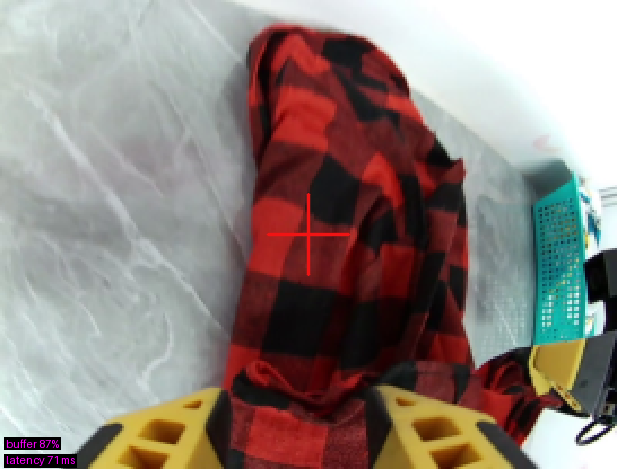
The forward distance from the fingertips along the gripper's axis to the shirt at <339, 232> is 0.107 meters.
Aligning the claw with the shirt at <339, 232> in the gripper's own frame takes 0.021 meters right and 0.005 meters up.
